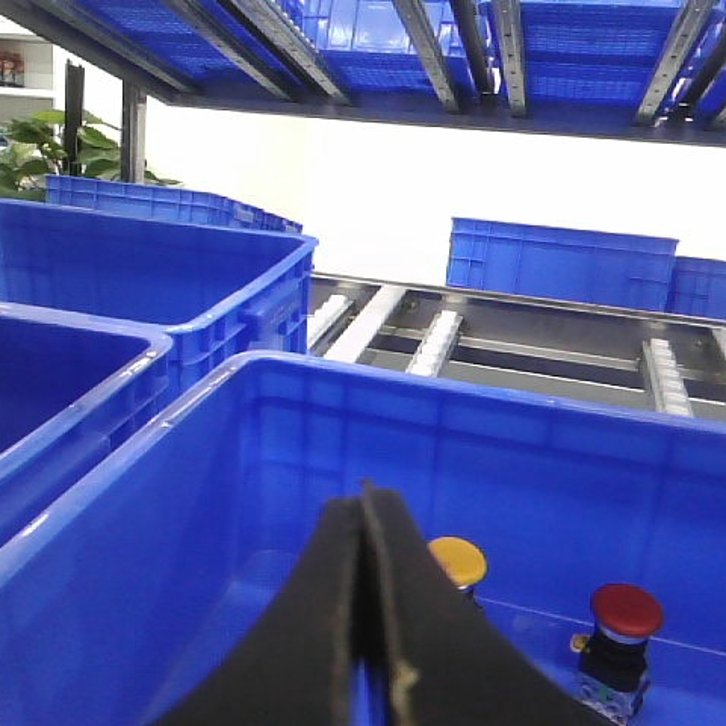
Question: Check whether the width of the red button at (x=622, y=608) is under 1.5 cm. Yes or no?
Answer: no

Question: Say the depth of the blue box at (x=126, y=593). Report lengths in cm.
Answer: 37.3 cm

